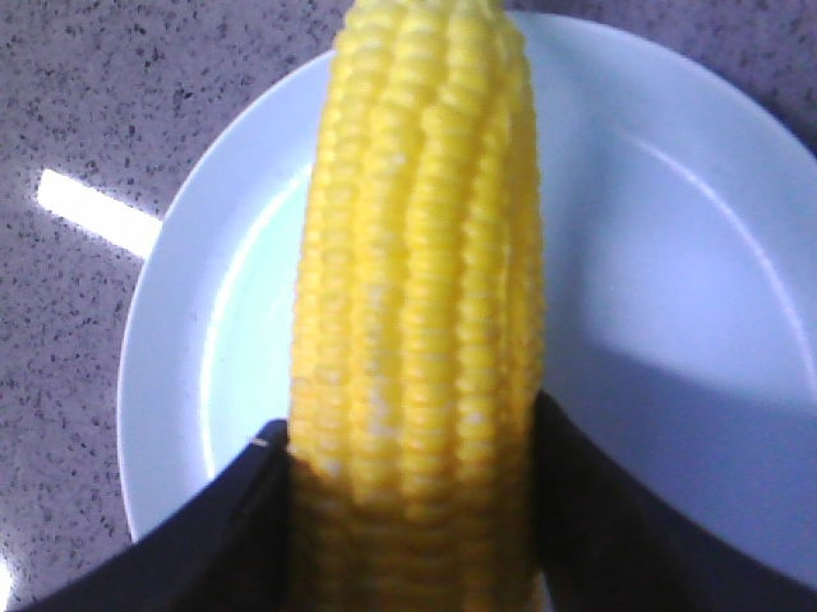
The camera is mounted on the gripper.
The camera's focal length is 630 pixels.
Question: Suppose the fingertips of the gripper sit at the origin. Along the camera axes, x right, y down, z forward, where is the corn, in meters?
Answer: [-0.001, -0.024, -0.020]

